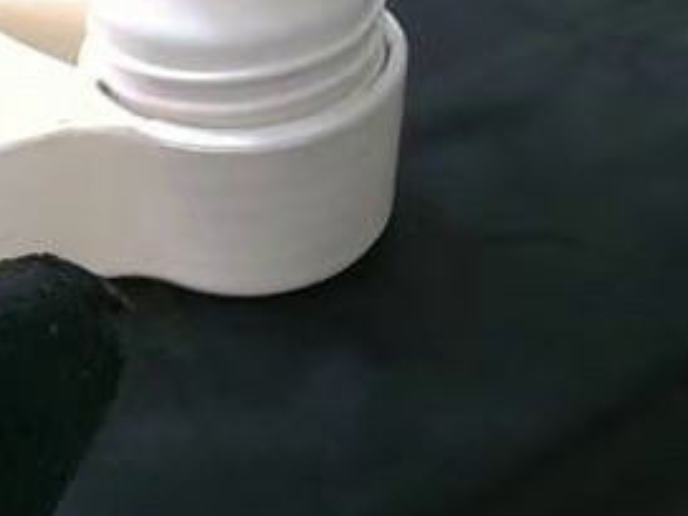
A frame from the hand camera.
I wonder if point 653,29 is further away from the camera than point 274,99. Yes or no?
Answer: yes
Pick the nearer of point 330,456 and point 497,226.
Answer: point 330,456
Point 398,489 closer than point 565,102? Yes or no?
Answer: yes
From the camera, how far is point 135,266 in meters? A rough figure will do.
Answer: 0.19 m
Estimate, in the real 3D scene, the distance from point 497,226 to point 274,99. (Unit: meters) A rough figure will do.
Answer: 0.06 m
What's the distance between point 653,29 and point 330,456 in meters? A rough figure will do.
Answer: 0.16 m
